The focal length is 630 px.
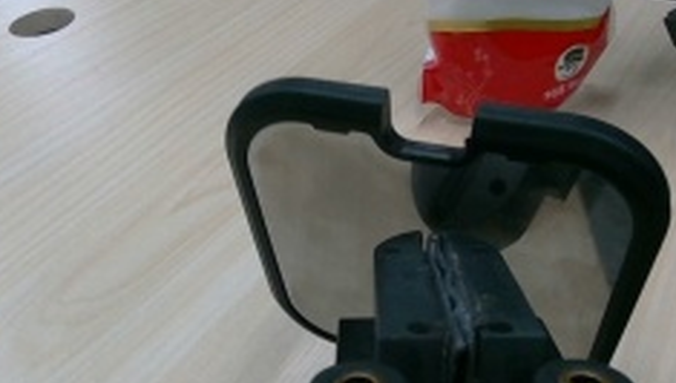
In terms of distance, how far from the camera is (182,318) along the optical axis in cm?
27.7

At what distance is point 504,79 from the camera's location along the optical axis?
335 mm

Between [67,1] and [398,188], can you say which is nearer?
[398,188]

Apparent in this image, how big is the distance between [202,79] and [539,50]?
0.216 metres

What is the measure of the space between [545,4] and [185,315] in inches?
9.02

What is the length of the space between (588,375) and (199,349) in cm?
21.7

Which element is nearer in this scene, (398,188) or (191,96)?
(398,188)

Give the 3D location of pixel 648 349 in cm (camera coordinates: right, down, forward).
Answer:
(12.6, 6.4, 24.1)

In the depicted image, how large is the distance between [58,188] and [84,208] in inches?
1.03

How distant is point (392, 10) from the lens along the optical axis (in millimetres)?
475

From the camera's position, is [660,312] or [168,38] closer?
[660,312]

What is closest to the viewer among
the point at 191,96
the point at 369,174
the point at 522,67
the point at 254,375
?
the point at 369,174

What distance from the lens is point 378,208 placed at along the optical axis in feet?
0.469

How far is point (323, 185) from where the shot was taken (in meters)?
0.144

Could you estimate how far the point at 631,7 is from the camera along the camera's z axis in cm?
45.6

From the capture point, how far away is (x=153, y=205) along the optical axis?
334 mm

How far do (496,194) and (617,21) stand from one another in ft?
1.248

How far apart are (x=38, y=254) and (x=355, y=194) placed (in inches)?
9.10

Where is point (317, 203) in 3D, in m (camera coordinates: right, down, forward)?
(-0.005, 0.003, 0.151)

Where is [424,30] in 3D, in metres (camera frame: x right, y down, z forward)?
(0.062, -0.113, 0.449)

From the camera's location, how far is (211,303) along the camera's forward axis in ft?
0.921

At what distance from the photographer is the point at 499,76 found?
0.334m

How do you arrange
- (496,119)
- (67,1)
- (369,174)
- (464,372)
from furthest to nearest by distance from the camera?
1. (67,1)
2. (369,174)
3. (496,119)
4. (464,372)
